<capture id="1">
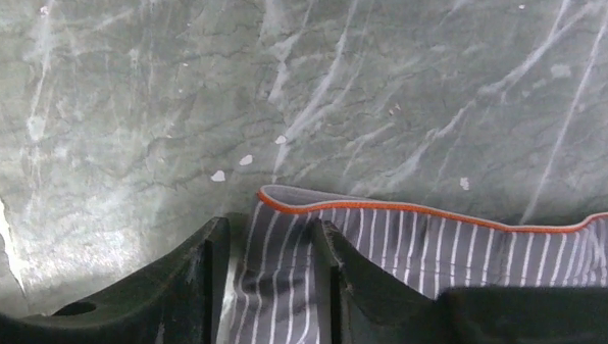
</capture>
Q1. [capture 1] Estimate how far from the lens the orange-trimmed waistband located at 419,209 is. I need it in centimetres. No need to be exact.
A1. 17

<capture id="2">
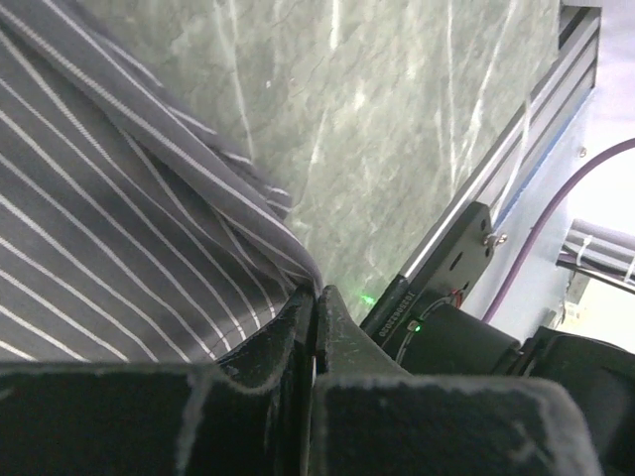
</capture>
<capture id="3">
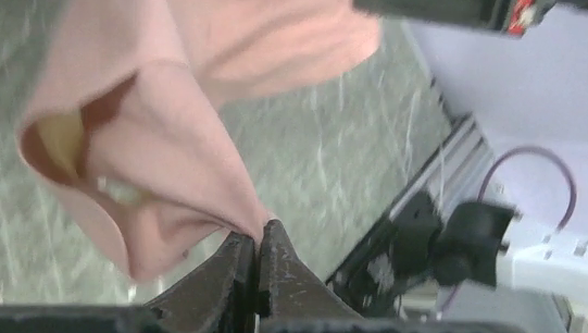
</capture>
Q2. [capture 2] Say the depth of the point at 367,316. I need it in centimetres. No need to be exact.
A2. 25

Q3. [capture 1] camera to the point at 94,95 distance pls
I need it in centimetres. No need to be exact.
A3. 13

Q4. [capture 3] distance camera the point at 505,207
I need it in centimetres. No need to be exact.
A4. 50

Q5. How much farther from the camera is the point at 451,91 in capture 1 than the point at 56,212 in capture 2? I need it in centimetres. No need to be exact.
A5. 4

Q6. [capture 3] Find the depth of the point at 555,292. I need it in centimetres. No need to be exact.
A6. 45

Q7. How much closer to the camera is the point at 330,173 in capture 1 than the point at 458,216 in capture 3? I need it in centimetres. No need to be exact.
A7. 36

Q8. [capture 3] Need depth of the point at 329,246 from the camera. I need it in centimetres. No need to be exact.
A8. 53

